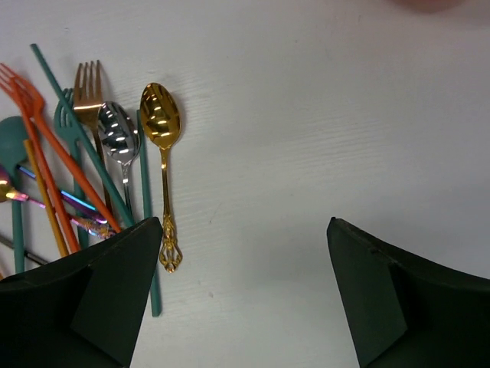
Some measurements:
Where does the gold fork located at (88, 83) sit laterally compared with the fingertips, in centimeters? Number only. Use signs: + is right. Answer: -13.4
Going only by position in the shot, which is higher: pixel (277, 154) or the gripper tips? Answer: pixel (277, 154)
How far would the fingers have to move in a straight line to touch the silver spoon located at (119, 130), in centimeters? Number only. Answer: 15.3
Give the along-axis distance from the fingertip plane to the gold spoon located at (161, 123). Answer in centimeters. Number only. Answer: 11.3
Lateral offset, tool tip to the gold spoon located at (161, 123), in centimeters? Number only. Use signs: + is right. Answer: -6.6
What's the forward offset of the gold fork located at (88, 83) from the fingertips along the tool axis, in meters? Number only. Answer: 0.151
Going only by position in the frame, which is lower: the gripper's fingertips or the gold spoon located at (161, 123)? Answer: the gripper's fingertips
